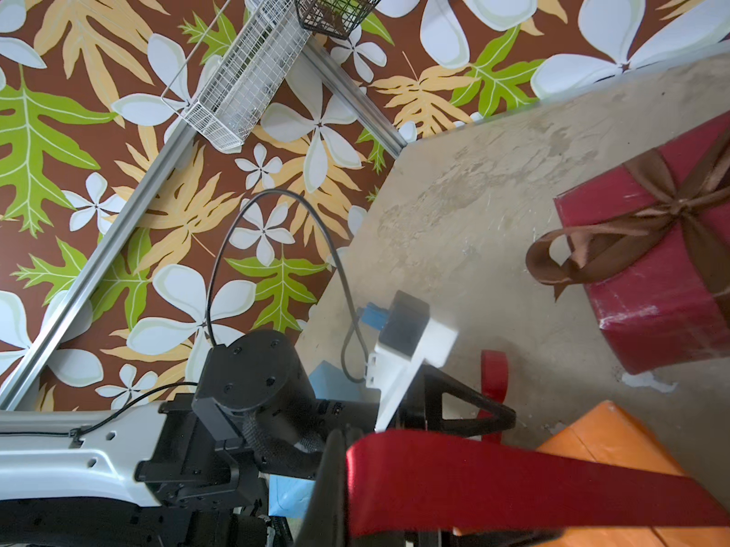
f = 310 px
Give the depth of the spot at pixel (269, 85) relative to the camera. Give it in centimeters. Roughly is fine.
50 centimeters.
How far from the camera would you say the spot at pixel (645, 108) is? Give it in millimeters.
366 millimeters.
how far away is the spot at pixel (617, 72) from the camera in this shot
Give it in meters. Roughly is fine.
0.44 meters.
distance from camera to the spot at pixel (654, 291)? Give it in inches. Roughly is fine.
8 inches.
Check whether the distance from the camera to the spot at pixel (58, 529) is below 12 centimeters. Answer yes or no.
No.
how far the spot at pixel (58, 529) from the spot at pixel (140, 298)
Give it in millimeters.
381 millimeters.
